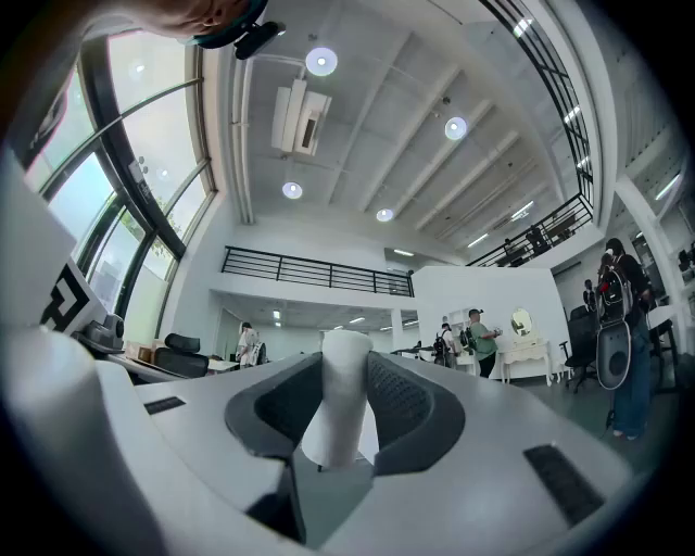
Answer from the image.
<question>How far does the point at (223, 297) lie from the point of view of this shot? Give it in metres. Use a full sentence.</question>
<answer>The distance between the lens and the point at (223, 297) is 4.26 metres.</answer>
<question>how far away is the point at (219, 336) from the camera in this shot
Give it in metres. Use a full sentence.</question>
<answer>Measured from the camera, the point at (219, 336) is 4.21 metres away.</answer>
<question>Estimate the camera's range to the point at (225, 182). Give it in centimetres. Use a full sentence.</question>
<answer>The range from the camera to the point at (225, 182) is 303 centimetres.</answer>
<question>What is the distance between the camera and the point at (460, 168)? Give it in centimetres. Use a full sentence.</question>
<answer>Relative to the camera, the point at (460, 168) sits at a depth of 431 centimetres.</answer>
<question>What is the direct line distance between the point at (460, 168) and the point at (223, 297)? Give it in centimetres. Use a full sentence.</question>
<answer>In the real scene, the point at (460, 168) and the point at (223, 297) are separated by 871 centimetres, point to point.</answer>
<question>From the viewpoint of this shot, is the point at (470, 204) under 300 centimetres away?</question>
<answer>no</answer>
